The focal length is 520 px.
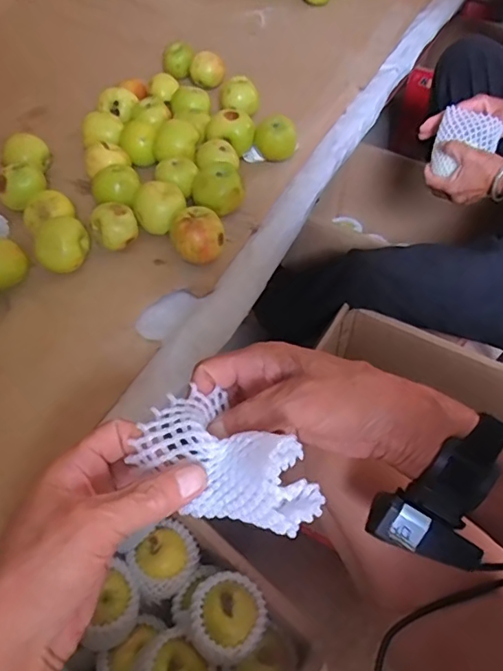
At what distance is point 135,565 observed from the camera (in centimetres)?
56.9

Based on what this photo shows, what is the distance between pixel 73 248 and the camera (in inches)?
22.53

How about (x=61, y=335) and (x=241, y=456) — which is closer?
(x=241, y=456)

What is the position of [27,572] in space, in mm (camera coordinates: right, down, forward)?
(-104, 110, 240)

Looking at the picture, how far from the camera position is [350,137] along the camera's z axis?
2.609 ft

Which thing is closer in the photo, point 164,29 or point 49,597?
point 49,597

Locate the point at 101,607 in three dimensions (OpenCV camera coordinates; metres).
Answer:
(-0.156, 0.283, 0.539)

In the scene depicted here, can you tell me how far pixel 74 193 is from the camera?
2.268 feet

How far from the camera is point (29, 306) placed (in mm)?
556

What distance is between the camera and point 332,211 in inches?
46.84

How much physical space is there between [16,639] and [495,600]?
0.330 meters

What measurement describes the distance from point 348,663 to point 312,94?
82.2 cm

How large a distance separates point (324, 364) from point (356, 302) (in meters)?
0.496

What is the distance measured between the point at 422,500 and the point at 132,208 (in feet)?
1.483

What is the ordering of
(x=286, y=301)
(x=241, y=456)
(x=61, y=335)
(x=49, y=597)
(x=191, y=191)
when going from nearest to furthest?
(x=49, y=597) → (x=241, y=456) → (x=61, y=335) → (x=191, y=191) → (x=286, y=301)

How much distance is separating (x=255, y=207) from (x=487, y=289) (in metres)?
0.334

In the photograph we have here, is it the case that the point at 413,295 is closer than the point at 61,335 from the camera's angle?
No

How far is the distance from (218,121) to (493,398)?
0.557m

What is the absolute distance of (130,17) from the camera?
105.8 centimetres

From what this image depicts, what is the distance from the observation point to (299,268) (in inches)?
38.09

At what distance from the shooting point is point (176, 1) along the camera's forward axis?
1120 millimetres

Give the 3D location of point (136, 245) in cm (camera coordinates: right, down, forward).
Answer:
(-13.6, -10.7, 61.2)

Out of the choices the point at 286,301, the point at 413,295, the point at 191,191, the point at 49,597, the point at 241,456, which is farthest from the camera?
the point at 286,301
